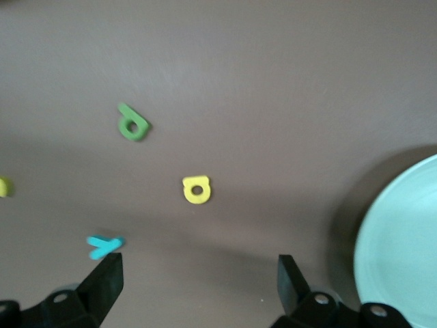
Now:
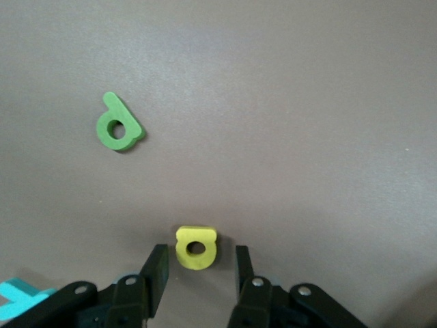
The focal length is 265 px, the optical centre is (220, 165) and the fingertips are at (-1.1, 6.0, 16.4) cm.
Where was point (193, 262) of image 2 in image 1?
[197, 199]
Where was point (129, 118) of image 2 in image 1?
[137, 117]
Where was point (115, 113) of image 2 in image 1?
[128, 115]
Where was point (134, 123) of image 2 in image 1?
[141, 120]
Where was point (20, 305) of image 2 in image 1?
[104, 248]
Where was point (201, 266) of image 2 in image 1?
[202, 201]
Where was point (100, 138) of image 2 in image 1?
[121, 133]
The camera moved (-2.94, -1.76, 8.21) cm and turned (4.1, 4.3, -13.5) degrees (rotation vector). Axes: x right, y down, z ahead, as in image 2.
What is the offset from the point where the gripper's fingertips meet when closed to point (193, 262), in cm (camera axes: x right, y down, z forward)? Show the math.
Same point in image 1: (197, 199)
Lens distortion: small
With the camera's turn undone = (197, 199) rotated by (-4.1, -4.3, 13.5) degrees = (167, 210)
Shift in y = 210 - 262 = -52 px
Pixels from centre = 210 - 165 = 45 px
Depth = (focal length * move down - pixels from centre * move ahead) / shift = (265 * (-1.76) - 45 * 8.21) / (-52) = (-466.4 - 369.45) / (-52) = -835.85 / (-52) = 16.1 cm
Right of the camera = (x - centre x) * depth / focal length = (193 - 220) * 16.1 / 265 = -1.6 cm
Down from the camera = (y - centre y) * depth / focal length = (262 - 165) * 16.1 / 265 = 5.9 cm
From the fingertips = (right, down, depth) - fingertips = (-1.6, 5.9, 16.1) - (-1.1, 6.0, 16.4) = (-0.5, -0.1, -0.3) cm
Between the fingers? yes
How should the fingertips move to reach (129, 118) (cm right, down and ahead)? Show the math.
Same point in image 1: (137, 117)
Lens distortion: small
With the camera's turn undone = (137, 117) rotated by (-4.1, -4.3, 13.5) degrees = (128, 115)
Shift in y = 115 - 118 = -3 px, too small to triangulate
Depth ≈ 15.5 cm
Right of the camera = (x - centre x) * depth / focal length = (129 - 220) * 15.5 / 265 = -5.3 cm
Down from the camera = (y - centre y) * depth / focal length = (118 - 165) * 15.5 / 265 = -2.7 cm
From the fingertips = (right, down, depth) - fingertips = (-5.3, -2.7, 15.5) - (-1.1, 6.0, 16.4) = (-4.2, -8.7, -0.9) cm
Between the fingers? no
